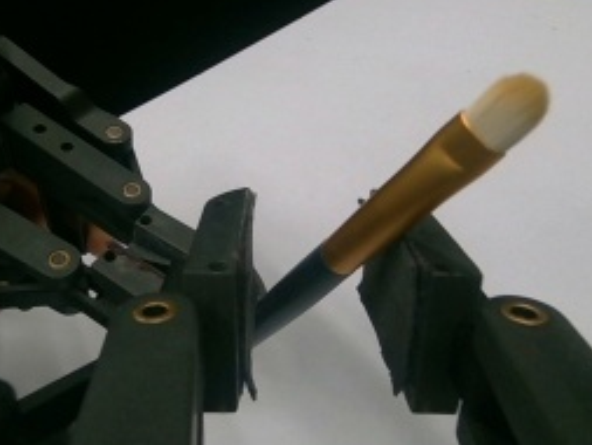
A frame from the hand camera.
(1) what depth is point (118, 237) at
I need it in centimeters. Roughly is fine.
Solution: Somewhere near 14 centimeters.
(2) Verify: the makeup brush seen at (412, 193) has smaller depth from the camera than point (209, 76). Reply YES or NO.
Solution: YES.
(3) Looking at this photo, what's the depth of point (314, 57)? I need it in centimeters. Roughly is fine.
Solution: The depth is 45 centimeters.
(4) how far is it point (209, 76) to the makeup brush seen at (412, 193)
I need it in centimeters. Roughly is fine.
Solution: That's roughly 45 centimeters.
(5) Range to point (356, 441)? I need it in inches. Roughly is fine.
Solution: Somewhere near 7 inches.
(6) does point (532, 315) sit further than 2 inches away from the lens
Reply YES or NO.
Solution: YES.
